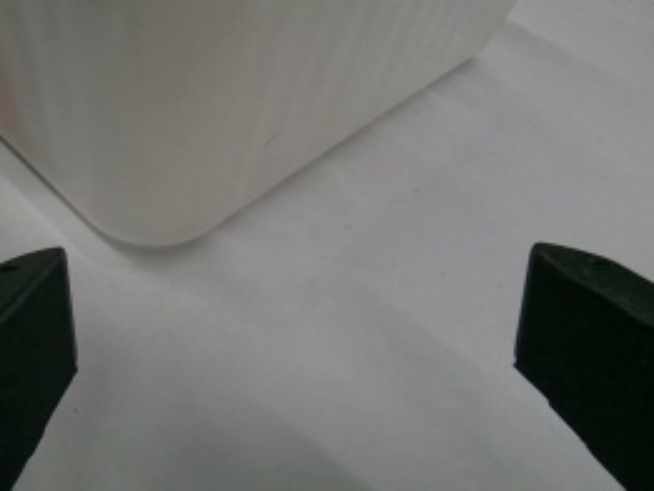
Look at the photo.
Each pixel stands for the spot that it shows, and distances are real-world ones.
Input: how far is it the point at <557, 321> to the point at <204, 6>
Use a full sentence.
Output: The segment joining the point at <557, 321> and the point at <204, 6> has a length of 0.078 m.
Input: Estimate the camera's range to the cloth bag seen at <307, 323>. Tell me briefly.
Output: I can't spot any cloth bag.
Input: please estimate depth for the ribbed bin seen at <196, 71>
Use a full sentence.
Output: The ribbed bin seen at <196, 71> appears at a camera distance of 0.100 m.
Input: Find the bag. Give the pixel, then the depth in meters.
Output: This photo doesn't show any bag.
